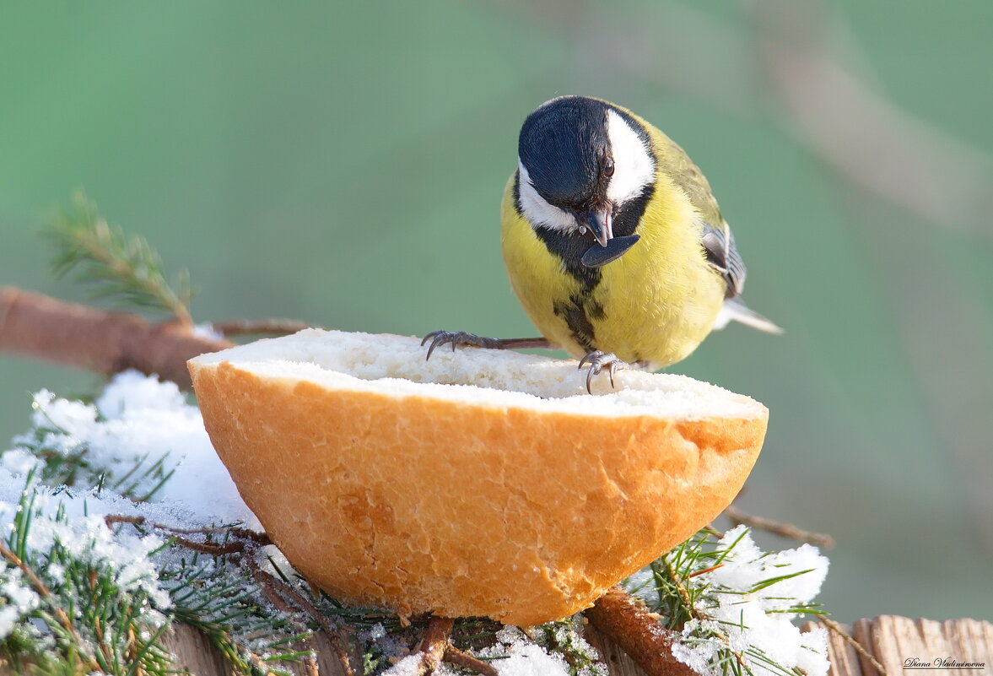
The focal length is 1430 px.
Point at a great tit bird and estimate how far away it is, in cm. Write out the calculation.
Pixel: (615, 242)
Edge pixels: (540, 105), (677, 359)
Size in the image = √((677 - 540)² + (359 - 105)²) = 289 px
Real size ≈ 7.6 cm
Distance from the camera = focal length · real size / size in the image = 1430 · 7.6 / 289 = 37.6 cm
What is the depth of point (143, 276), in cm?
37.9
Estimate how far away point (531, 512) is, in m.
0.259
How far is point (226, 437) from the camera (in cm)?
26.8
